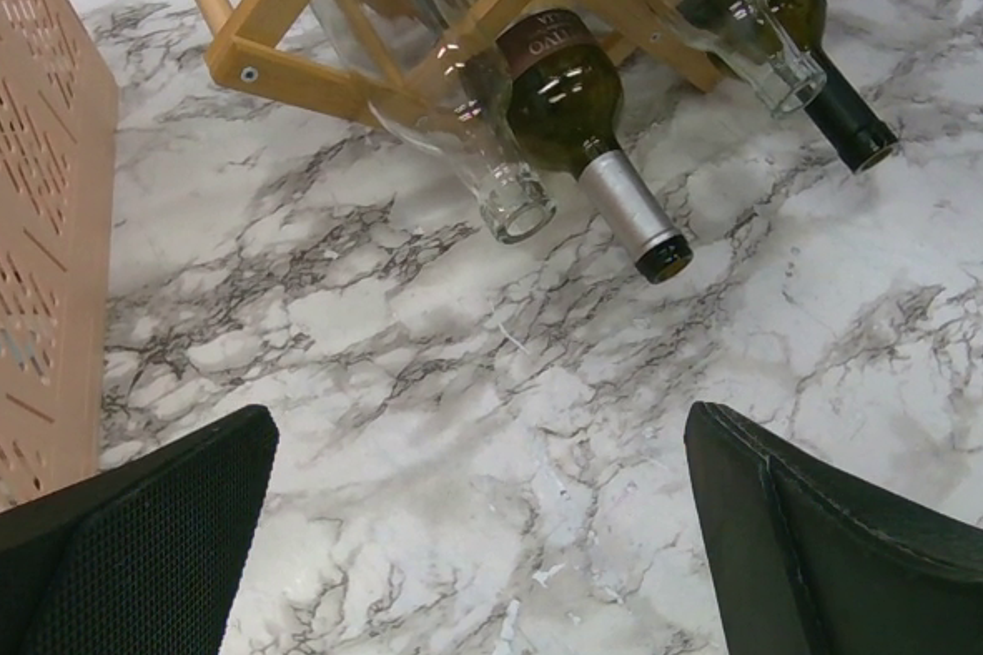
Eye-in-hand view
Prompt: do i go right to grab the bottle near [568, 90]? Write 1 for yes and 0 for no.
Response: 1

Prompt: Report the distance the bottle near [568, 90] lies ahead of the fingertips along the gripper's heading. Use a full sentence.
Response: Only counting the approach direction, the bottle near [568, 90] is forward of the fingertip plane by 25.2 cm.

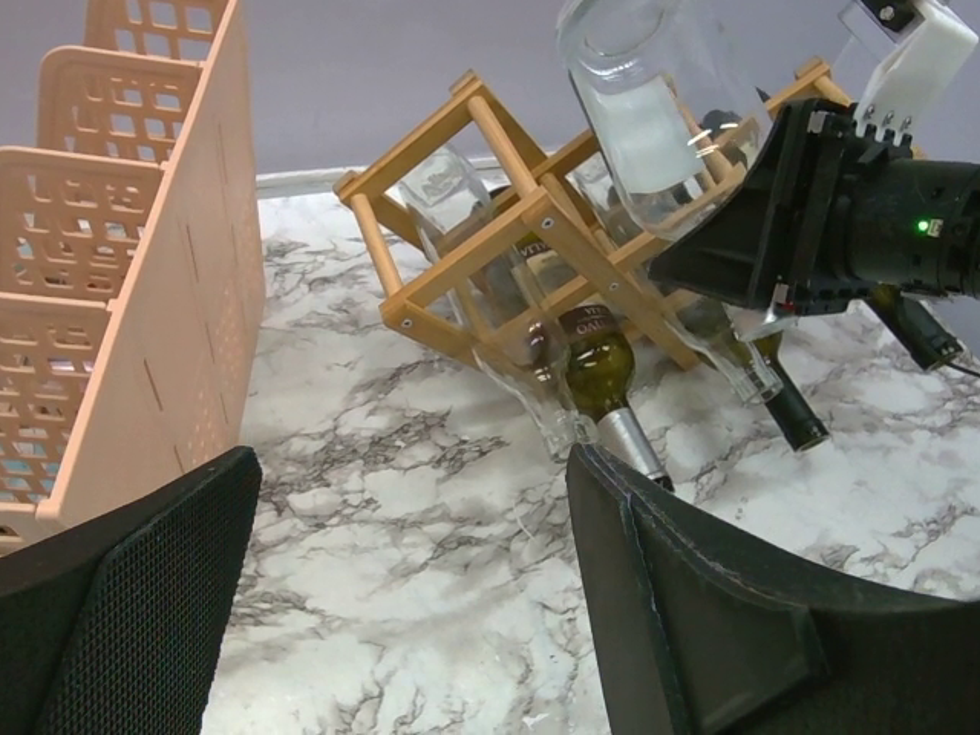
Prompt: do i go right to grab the pink perforated organizer near [29, 329]? Write 1 for yes and 0 for no.
Response: 0

Prompt: Report the distance the pink perforated organizer near [29, 329] lies ahead of the fingertips along the gripper's heading. Use a full sentence.
Response: Only counting the approach direction, the pink perforated organizer near [29, 329] is forward of the fingertip plane by 9.8 cm.

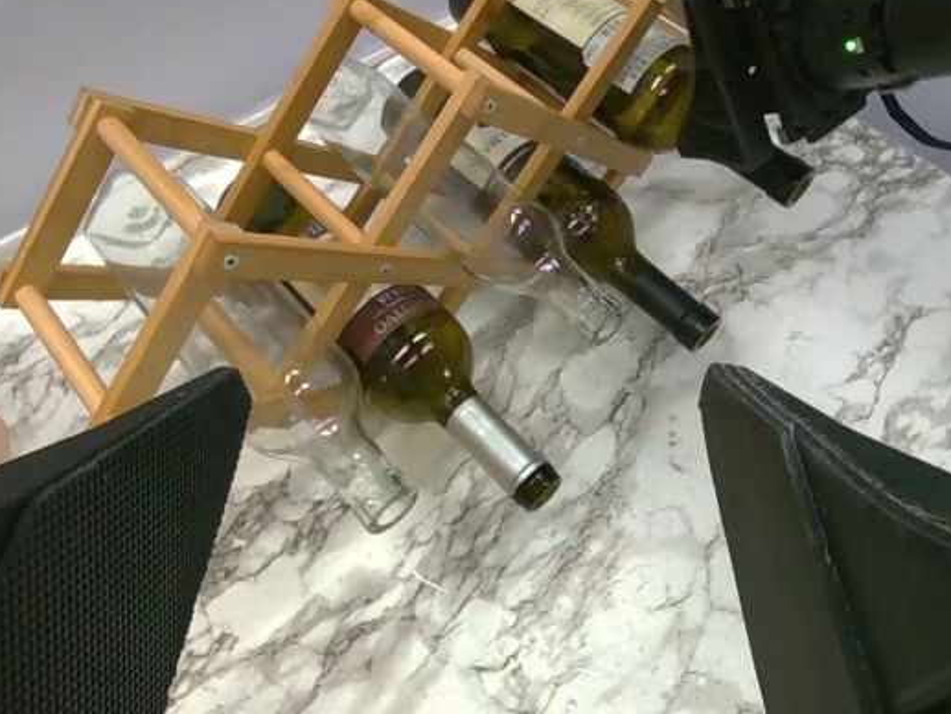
Prompt: do i go right to grab the brown label near [403, 300]? Write 1 for yes and 0 for no.
Response: 0

Prompt: Report the distance the wine rack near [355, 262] lies ahead of the fingertips along the gripper's heading. Use a full sentence.
Response: Only counting the approach direction, the wine rack is forward of the fingertip plane by 19.1 cm.

